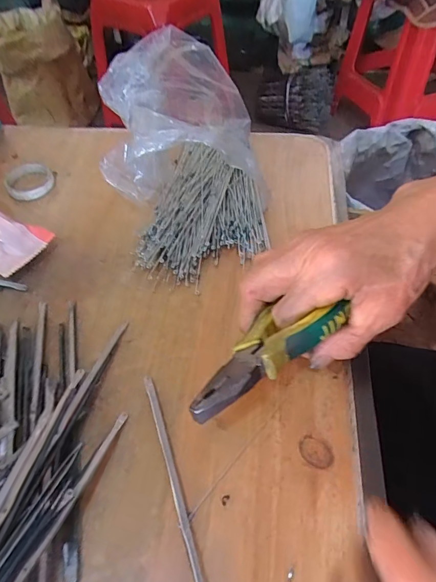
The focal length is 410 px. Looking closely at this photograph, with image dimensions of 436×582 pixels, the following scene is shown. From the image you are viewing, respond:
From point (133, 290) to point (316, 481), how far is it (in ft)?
0.61

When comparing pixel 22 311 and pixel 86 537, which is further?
pixel 22 311

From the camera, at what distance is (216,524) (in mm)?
218

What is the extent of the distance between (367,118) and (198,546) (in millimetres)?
1798

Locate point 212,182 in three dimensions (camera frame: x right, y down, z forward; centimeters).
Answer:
(-0.5, -10.1, 38.0)

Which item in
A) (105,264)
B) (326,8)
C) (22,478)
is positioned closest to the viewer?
(22,478)

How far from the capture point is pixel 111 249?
1.161ft

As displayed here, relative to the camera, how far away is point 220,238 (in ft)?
1.13

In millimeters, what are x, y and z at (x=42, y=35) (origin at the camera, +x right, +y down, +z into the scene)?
(-558, -810, 1296)

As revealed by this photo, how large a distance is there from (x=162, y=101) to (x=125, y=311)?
194 millimetres

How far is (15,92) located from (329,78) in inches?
44.50

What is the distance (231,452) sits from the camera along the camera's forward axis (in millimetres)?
242

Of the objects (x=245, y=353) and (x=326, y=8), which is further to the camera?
(x=326, y=8)

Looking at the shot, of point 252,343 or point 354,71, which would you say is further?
point 354,71

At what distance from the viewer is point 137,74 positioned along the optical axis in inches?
14.32

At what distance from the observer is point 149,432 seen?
9.89 inches

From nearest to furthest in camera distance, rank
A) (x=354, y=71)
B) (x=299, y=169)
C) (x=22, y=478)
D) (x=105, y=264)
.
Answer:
(x=22, y=478)
(x=105, y=264)
(x=299, y=169)
(x=354, y=71)

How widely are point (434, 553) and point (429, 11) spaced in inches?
55.42

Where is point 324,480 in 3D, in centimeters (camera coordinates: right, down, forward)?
(6.1, 10.8, 23.3)

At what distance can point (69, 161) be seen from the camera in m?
0.44

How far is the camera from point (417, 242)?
0.773 ft

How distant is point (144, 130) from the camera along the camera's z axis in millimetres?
341

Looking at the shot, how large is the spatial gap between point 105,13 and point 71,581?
1.41 metres
